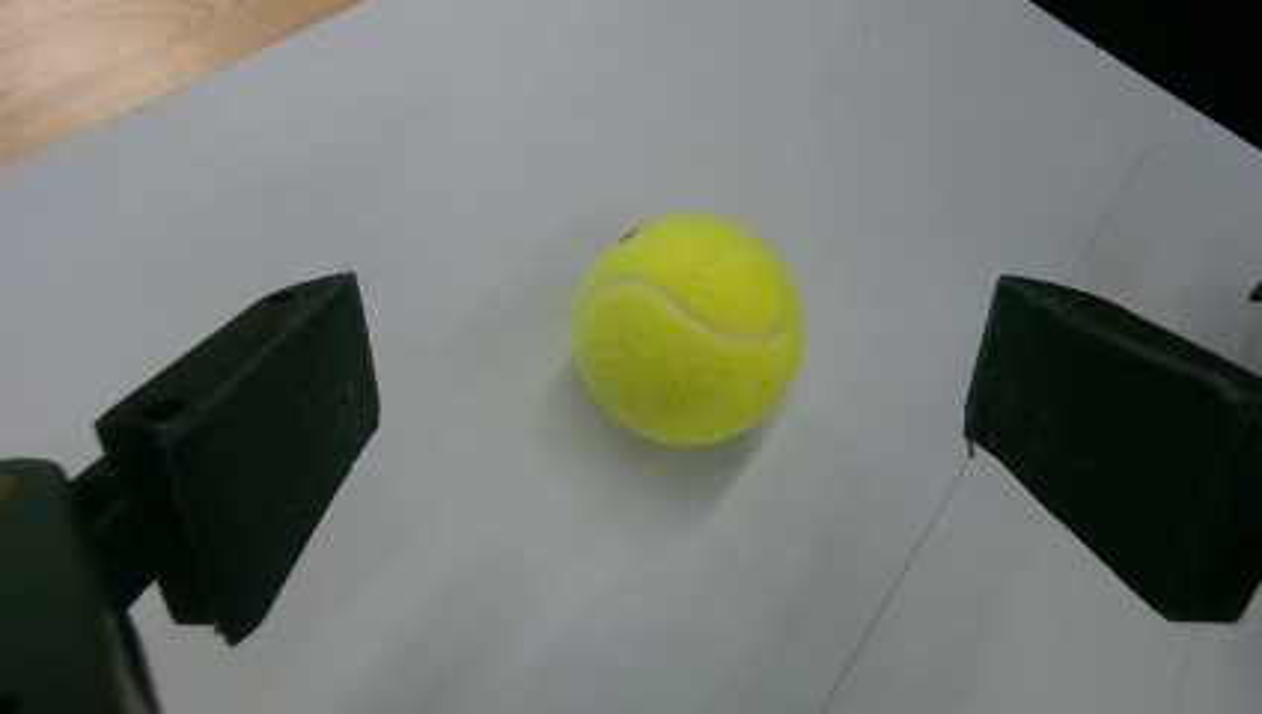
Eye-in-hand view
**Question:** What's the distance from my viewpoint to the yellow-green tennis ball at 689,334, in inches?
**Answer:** 6.4 inches.

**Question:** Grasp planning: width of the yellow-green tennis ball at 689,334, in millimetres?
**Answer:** 62 millimetres.

